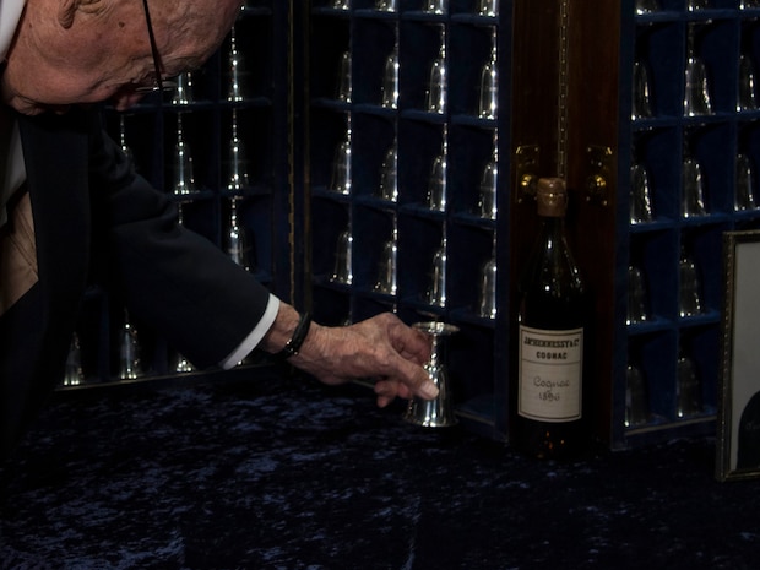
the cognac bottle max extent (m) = 0.31
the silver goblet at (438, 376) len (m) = 0.12
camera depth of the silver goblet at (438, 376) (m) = 2.35
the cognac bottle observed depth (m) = 2.26
